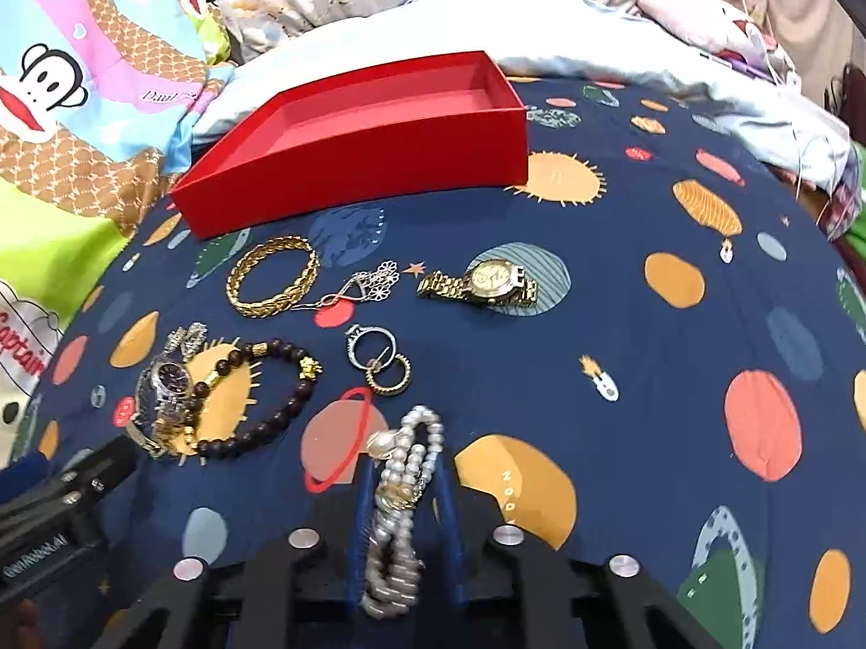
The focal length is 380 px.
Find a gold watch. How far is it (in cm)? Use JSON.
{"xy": [497, 281], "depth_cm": 15.2}
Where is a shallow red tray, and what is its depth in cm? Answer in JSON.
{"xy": [429, 123], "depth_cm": 17.3}
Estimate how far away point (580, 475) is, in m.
0.115
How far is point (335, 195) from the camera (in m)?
0.218
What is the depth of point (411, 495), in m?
0.112
